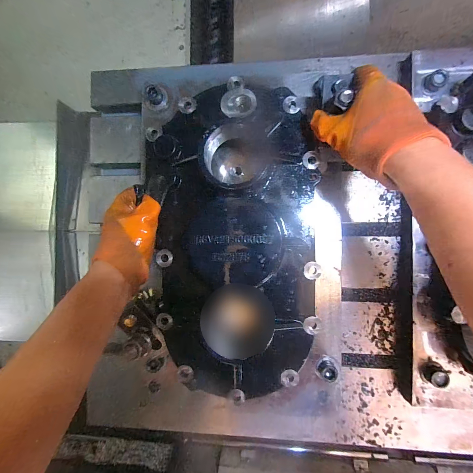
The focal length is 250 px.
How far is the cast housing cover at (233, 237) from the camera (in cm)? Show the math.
Opposite edges: (233, 77), (233, 391)
True size ≈ 39.9 cm
Size in the image = 391 - 77 = 314 px
Distance = focal length × true size / size in the image = 250 × 39.9 / 314 = 31.8 cm
